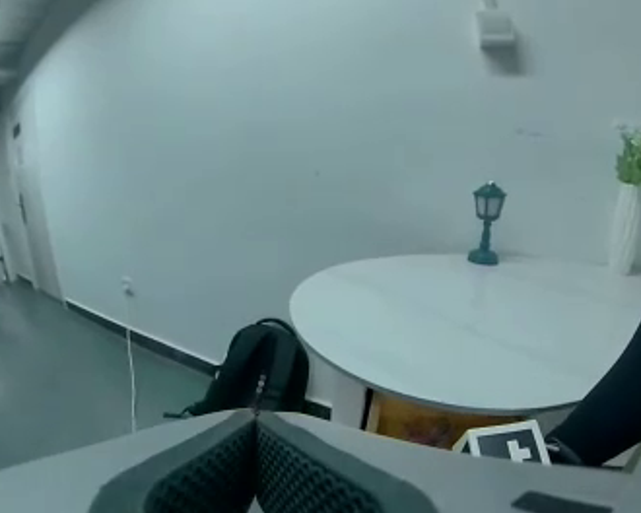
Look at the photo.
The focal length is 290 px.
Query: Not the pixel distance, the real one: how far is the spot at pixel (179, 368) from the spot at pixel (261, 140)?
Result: That's roughly 1221 millimeters.
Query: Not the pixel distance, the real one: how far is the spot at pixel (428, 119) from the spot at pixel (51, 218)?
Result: That's roughly 2644 millimeters.
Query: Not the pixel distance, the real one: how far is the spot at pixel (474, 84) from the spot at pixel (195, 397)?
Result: That's roughly 1547 millimeters.
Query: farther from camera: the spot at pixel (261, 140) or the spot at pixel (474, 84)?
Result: The spot at pixel (261, 140) sits farther back.
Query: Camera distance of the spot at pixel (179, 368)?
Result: That's 1385 millimeters.
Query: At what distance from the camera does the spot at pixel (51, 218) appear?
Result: About 1758 millimeters.
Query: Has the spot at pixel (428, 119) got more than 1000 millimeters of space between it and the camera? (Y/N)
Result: N
